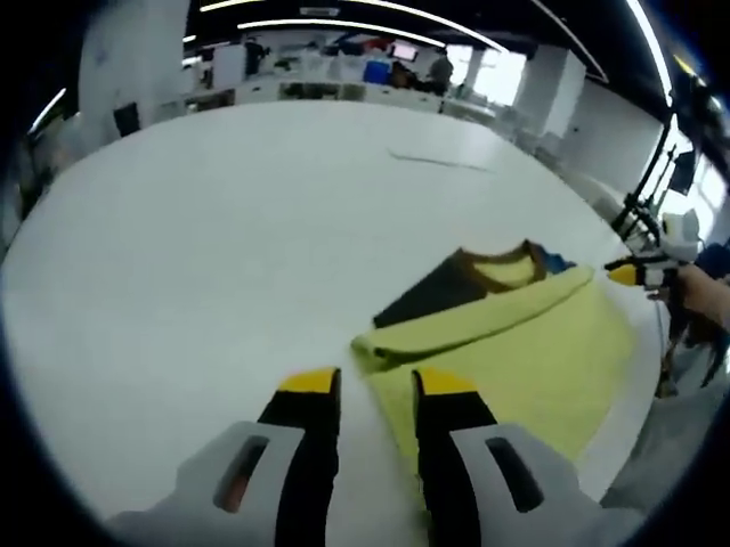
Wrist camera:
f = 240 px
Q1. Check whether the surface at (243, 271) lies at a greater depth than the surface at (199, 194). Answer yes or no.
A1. No.

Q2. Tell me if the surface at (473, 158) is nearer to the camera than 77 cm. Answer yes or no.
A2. Yes.

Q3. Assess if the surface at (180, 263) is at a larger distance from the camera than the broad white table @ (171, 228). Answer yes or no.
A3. No.

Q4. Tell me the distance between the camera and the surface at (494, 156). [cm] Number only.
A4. 59

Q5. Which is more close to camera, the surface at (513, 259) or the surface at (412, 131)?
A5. surface at (513, 259)

